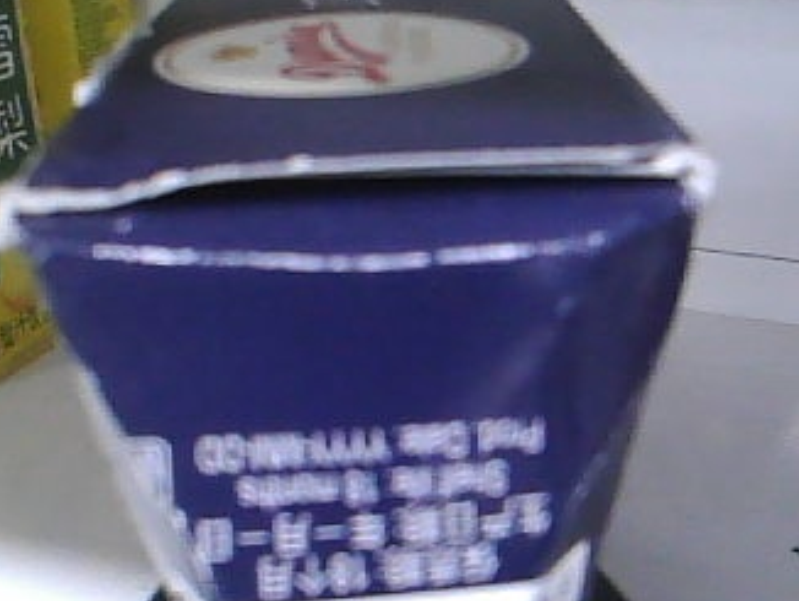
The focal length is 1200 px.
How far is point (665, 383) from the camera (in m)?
0.312
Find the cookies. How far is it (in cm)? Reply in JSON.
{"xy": [349, 288], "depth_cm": 6.8}
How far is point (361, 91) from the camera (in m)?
0.086
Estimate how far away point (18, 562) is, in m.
0.240
